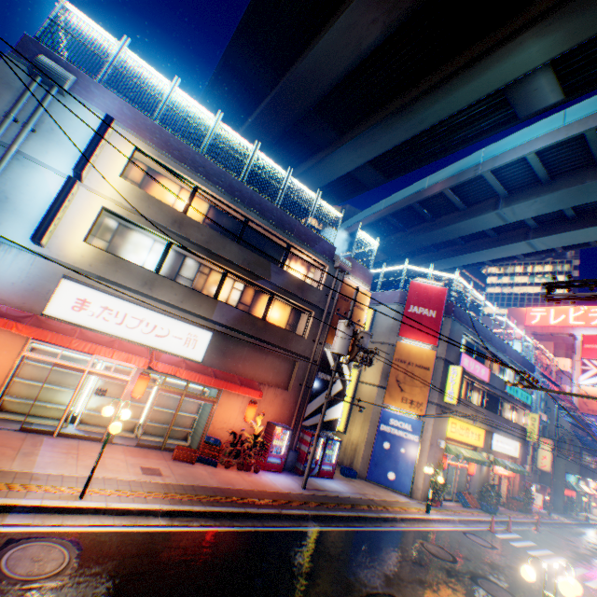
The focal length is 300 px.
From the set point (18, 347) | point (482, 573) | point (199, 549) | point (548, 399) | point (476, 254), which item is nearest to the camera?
point (199, 549)

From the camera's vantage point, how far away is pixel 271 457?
47.3 ft

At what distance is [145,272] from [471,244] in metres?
33.3

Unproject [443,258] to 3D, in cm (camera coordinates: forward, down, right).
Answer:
(3566, -474, 1733)

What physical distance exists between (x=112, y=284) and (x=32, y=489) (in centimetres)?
686

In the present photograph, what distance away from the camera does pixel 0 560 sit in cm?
533

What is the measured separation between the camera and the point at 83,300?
11.3m

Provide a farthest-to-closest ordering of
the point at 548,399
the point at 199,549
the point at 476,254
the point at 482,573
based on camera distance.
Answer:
the point at 548,399 > the point at 476,254 > the point at 482,573 > the point at 199,549

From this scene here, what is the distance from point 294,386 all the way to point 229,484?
19.7ft

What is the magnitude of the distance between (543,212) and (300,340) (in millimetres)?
23263

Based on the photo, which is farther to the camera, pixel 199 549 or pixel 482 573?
pixel 482 573

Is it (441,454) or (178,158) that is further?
(441,454)

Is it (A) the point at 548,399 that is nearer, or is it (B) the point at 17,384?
(B) the point at 17,384

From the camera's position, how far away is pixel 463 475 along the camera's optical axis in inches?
879

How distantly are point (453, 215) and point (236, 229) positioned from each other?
77.8ft

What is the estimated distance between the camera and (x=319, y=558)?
867 centimetres

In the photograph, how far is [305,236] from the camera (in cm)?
1728

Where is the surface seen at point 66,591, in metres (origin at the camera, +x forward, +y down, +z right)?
(5.14, 5.05, -3.99)

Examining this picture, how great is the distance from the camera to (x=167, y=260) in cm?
1387

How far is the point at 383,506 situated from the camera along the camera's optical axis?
14492 mm

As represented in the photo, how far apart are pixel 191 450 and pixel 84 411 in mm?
4566

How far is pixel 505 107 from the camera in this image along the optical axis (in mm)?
20531

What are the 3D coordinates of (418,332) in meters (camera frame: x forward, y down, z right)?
(20.69, 2.36, 8.31)
